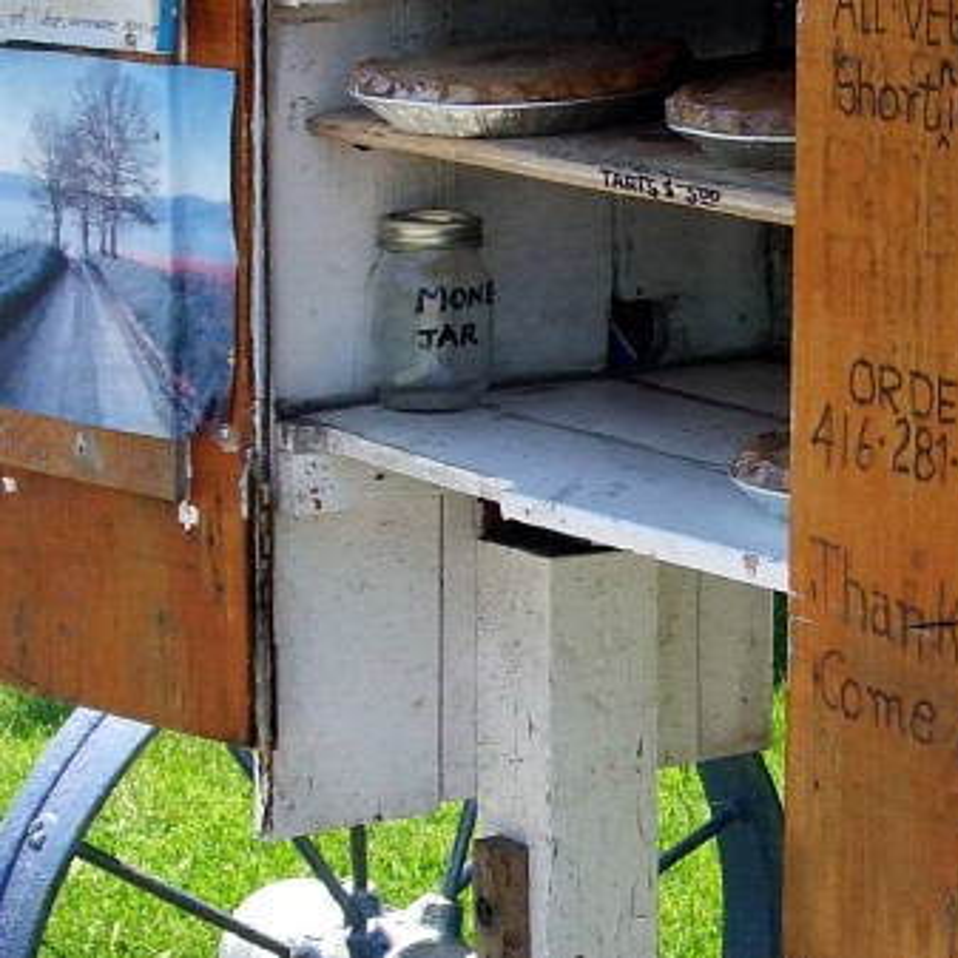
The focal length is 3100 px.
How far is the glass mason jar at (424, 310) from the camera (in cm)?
295.5
